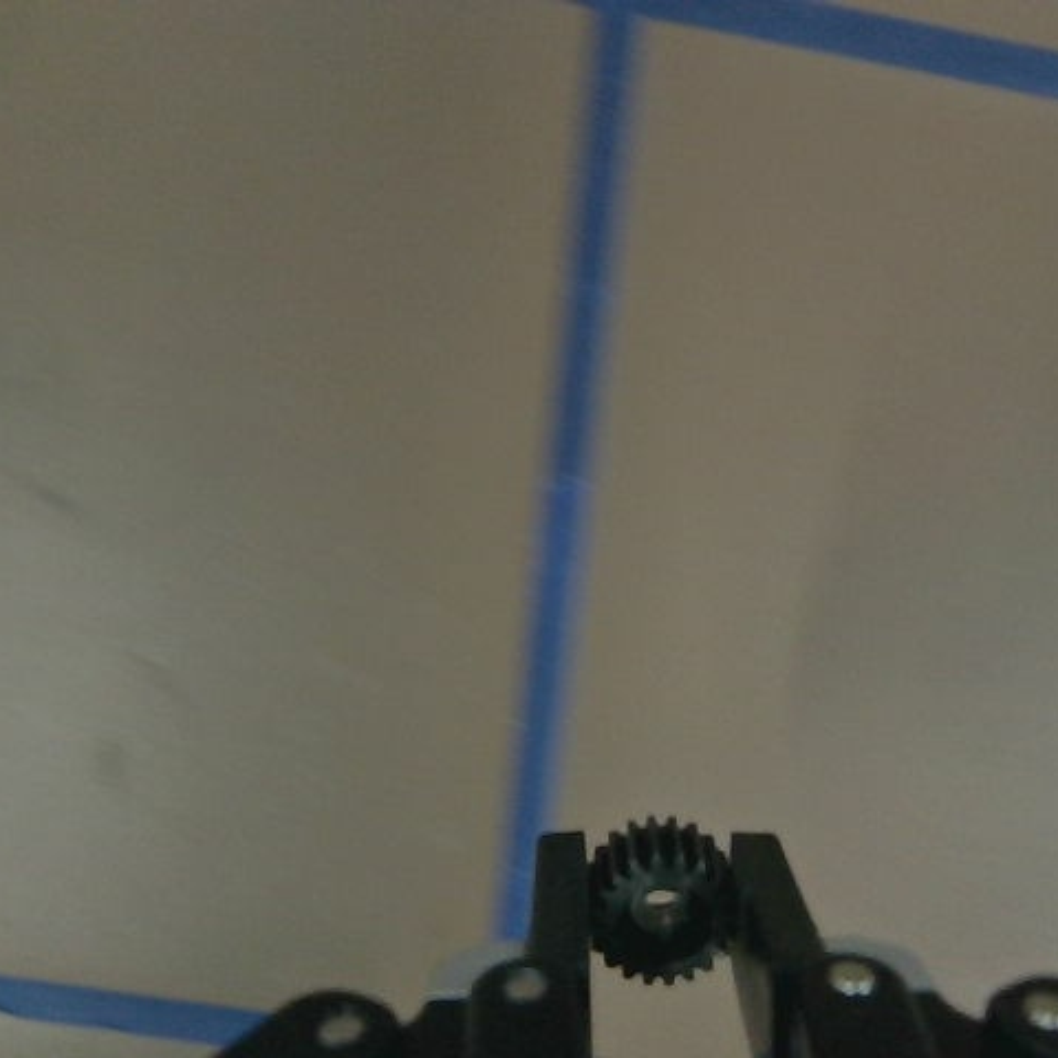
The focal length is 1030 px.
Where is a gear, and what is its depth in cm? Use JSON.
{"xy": [657, 880], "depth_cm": 13.9}
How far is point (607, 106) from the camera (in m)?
0.22
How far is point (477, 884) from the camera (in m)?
0.24
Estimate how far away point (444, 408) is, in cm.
22.6
